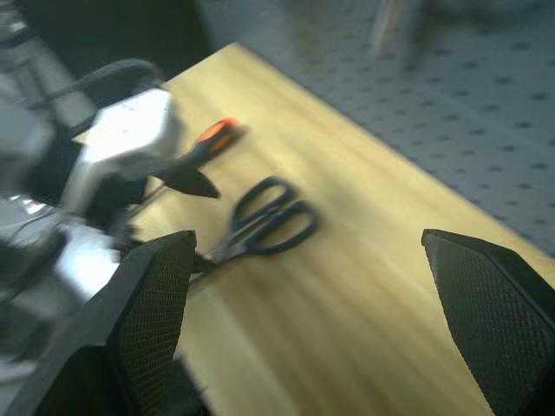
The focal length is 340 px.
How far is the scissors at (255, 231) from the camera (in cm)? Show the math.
Actual span ≈ 12.6 cm
Endpoints: (195, 280), (293, 202)
Apparent span = √((293 − 195)² + (280 − 202)²) = 125 px
Depth = focal length × actual span ÷ apparent span = 340 × 12.6 ÷ 125 = 34.3 cm
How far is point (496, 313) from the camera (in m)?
0.071
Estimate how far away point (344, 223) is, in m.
0.332
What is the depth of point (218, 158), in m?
0.411
